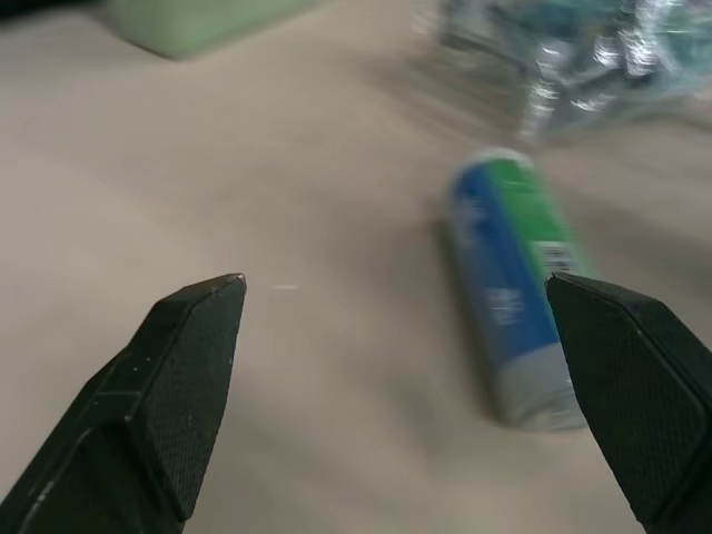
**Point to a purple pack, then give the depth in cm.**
not in the image

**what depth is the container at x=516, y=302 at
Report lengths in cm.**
18.3

